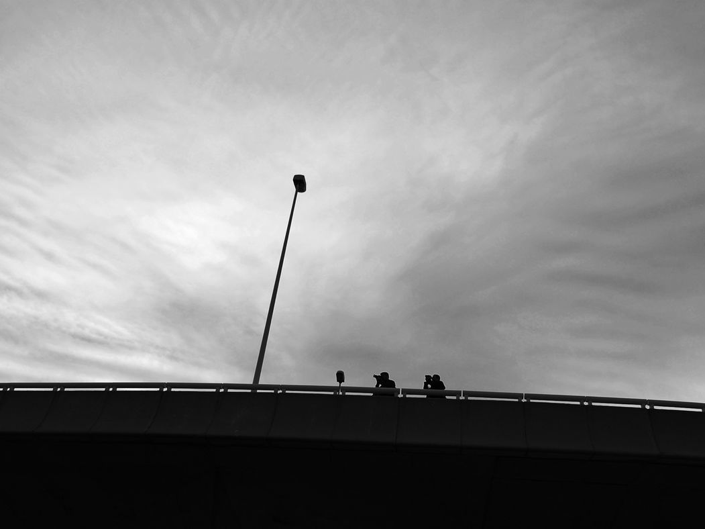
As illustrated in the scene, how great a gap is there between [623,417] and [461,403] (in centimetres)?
537

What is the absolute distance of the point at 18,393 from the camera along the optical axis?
2498 centimetres

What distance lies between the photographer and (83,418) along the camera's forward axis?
24163 millimetres

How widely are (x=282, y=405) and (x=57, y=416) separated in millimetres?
8312

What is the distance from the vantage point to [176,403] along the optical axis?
942 inches

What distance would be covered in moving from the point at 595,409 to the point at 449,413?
4939 millimetres

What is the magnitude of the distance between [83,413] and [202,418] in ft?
14.9

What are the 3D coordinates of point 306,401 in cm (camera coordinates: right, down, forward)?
(-161, 484, 2361)

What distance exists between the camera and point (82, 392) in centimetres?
2466

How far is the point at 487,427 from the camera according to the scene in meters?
22.6

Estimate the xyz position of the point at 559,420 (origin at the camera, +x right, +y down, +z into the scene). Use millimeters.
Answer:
(6956, 5261, 22630)

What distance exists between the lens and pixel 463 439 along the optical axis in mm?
22331

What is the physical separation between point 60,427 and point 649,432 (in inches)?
802

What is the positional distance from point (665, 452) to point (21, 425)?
875 inches

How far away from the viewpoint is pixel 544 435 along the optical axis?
22.4 m

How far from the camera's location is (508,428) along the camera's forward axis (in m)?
22.5

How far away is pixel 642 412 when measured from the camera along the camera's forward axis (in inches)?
891

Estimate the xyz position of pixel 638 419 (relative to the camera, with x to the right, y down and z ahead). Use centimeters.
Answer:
(958, 518, 2250)
